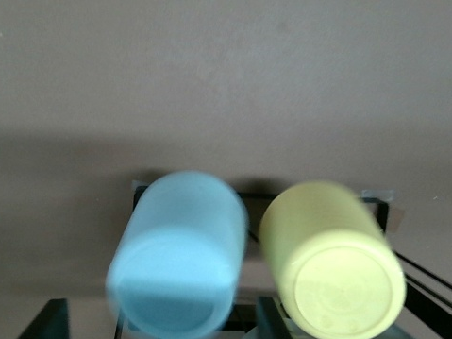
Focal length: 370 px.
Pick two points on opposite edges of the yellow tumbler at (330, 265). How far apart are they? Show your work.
Physical size ≈ 9.6 cm
Edges: (287, 188), (371, 338)
Size in the image = √((371 − 287)² + (338 − 188)²) = 172 px
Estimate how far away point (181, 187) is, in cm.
21.0
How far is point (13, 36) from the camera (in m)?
0.29
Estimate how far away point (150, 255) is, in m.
0.16
